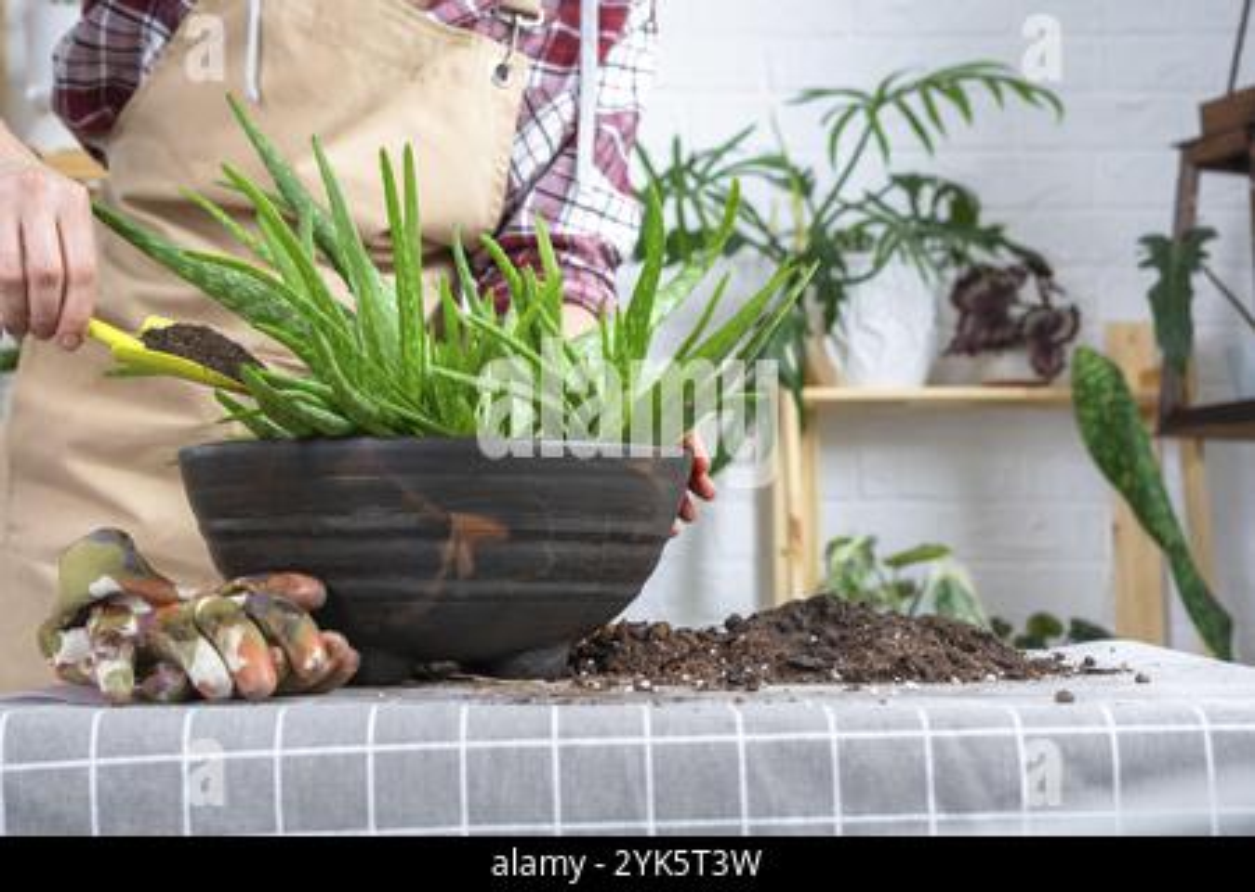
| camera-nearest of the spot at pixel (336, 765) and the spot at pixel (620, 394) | the spot at pixel (336, 765) |
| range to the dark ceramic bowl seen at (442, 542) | 1.7m |
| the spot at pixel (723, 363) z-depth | 1.8m |
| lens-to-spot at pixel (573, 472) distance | 1.7m |
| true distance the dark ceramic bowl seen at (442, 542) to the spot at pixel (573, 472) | 0.1m |
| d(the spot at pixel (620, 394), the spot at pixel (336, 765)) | 0.4m |
